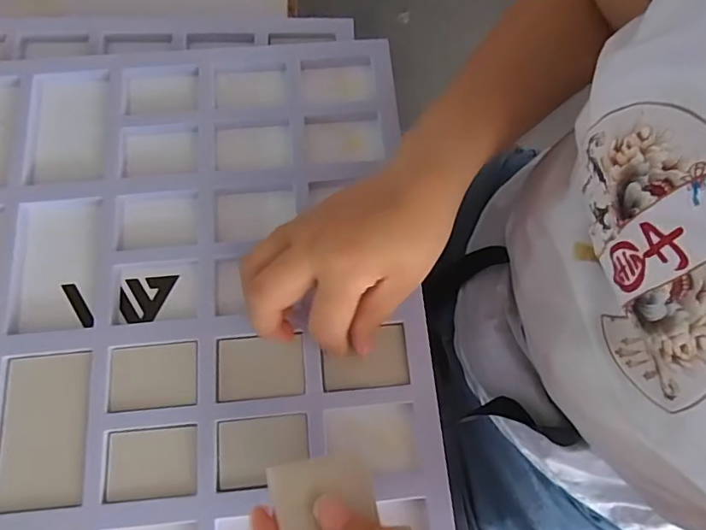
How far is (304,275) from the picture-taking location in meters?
0.266

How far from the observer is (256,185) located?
0.347 meters

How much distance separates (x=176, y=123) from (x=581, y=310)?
29.8 centimetres

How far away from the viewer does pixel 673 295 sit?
21.4cm

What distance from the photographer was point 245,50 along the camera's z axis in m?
0.378

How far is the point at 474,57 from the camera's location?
344 mm

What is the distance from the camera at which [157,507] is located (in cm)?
28.5

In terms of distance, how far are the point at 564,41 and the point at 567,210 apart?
125 mm

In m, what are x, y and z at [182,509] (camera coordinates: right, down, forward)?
(-0.097, 0.139, 0.283)

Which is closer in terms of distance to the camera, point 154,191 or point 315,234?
point 315,234

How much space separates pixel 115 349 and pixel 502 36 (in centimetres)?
32.4

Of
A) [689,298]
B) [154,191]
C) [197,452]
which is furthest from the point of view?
[154,191]

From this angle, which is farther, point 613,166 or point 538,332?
point 538,332

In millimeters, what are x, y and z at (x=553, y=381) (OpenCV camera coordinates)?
(125, 73, 312)

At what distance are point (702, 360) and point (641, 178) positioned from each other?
77 mm

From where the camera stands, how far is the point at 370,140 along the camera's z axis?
37.2 centimetres

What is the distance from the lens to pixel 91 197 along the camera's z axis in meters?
0.342

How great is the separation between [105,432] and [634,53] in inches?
13.42

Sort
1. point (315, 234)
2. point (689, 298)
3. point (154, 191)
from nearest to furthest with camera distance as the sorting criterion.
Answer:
point (689, 298) < point (315, 234) < point (154, 191)

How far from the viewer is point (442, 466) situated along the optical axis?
292mm

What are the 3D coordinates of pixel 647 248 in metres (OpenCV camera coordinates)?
(0.131, -0.007, 0.222)

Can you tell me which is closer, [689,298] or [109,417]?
[689,298]

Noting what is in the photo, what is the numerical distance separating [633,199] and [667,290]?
42 millimetres
